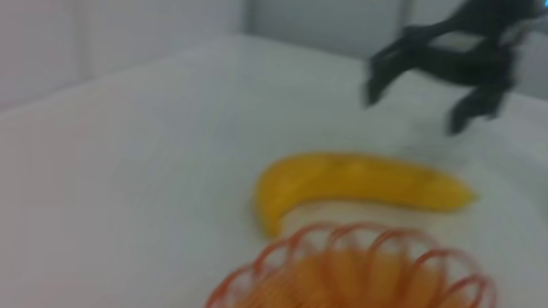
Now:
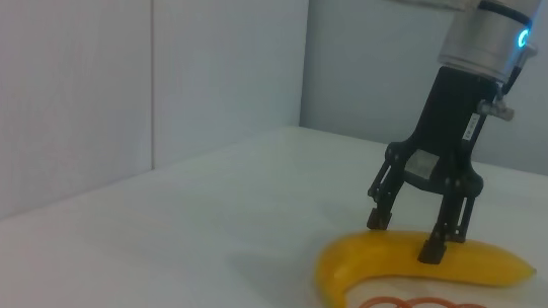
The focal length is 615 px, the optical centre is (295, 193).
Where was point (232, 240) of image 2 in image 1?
[173, 162]
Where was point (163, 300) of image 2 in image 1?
[98, 223]
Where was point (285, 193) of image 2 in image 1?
[230, 113]
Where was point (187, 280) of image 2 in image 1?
[124, 202]
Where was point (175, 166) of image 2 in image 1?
[115, 82]
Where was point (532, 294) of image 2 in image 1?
[470, 217]
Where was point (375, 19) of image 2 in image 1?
out of view
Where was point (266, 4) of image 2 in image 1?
out of view
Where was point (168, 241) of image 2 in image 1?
[105, 162]
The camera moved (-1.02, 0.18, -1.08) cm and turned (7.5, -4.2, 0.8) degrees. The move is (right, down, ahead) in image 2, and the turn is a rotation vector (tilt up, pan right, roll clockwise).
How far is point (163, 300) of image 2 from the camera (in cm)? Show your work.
In image 1: (98, 223)
Lens distortion: small
Corrected for the turn = (98, 223) rotated by (-7.5, 4.2, -0.8) degrees = (145, 306)
Parallax in x = 145 - 163 = -18 px
Pixels from centre = 145 - 295 = -150 px
Depth = (focal length * move right - pixels from centre * move ahead) / parallax = (615 * (-1.02) - (-150) * (-1.08)) / (-18) = (-627.3 - 162) / (-18) = -789.3 / (-18) = 43.8 cm
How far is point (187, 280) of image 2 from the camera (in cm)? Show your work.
In image 1: (124, 202)
Lens distortion: small
Corrected for the turn = (124, 202) rotated by (-7.5, 4.2, -0.8) degrees = (171, 284)
Parallax in x = 171 - 187 = -16 px
Pixels from centre = 171 - 295 = -124 px
Depth = (focal length * move right - pixels from centre * move ahead) / parallax = (615 * (-1.02) - (-124) * (-1.08)) / (-16) = (-627.3 - 133.92) / (-16) = -761.22 / (-16) = 47.6 cm
